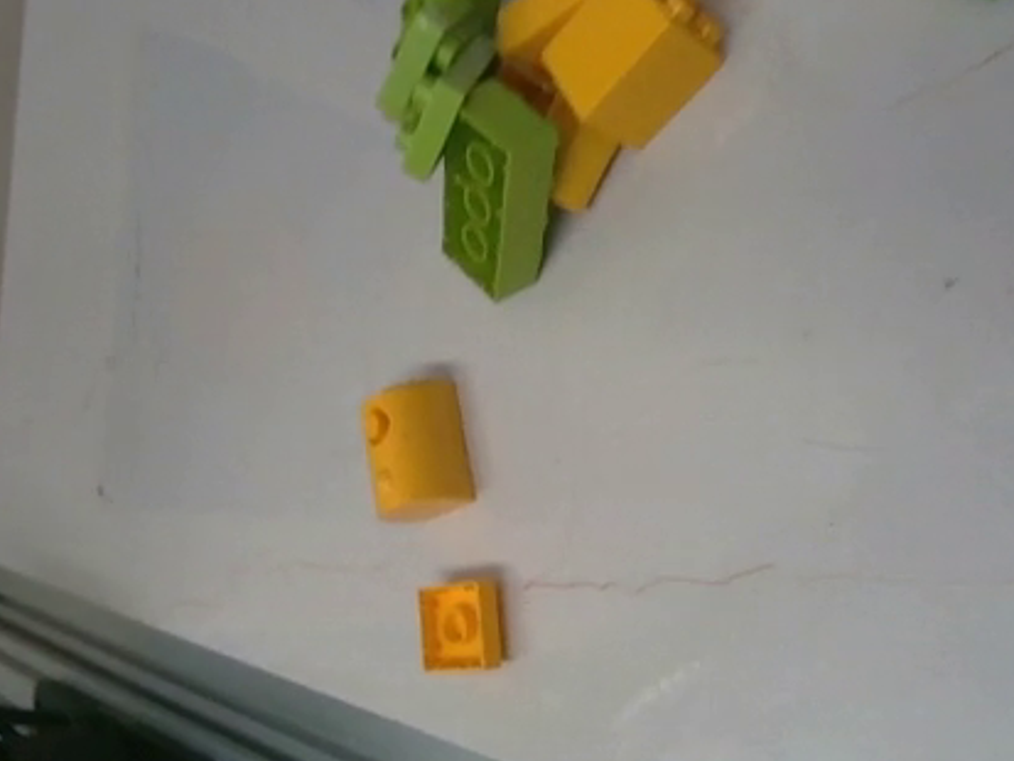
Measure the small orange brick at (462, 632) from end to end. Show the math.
Real size ≈ 3.2 cm
Edges: (458, 581), (465, 669)
Apparent size = √((465 - 458)² + (669 - 581)²) = 88 px
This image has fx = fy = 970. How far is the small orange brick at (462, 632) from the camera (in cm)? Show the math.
Depth = focal length × real size / apparent size = 970 × 3.2 / 88 = 35.3 cm
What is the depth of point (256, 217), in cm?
46.4
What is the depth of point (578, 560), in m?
0.328
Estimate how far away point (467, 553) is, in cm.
36.2
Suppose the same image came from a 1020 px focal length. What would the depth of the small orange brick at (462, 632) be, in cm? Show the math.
Depth = focal length × real size / apparent size = 1020 × 3.2 / 88 = 37.1 cm
